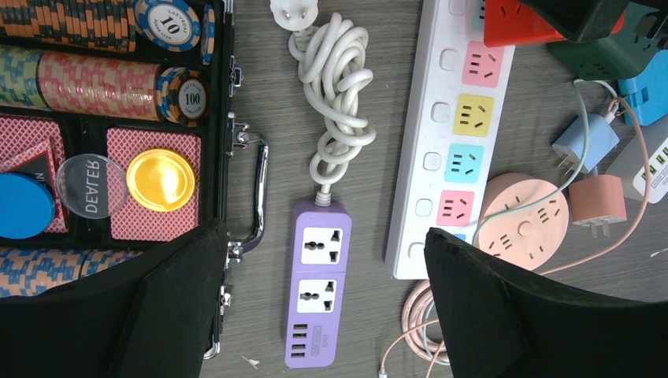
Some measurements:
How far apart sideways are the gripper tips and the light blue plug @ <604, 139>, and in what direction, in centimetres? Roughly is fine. To be in line with the light blue plug @ <604, 139>, the fingertips should slide 27 centimetres to the right.
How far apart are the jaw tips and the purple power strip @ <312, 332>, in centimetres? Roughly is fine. The straight-line distance between the gripper tips and the purple power strip @ <312, 332> is 21 centimetres.
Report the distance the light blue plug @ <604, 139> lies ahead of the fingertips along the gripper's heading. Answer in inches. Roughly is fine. Projected onto the approach axis, the distance from the fingertips to the light blue plug @ <604, 139> comes to 6 inches.
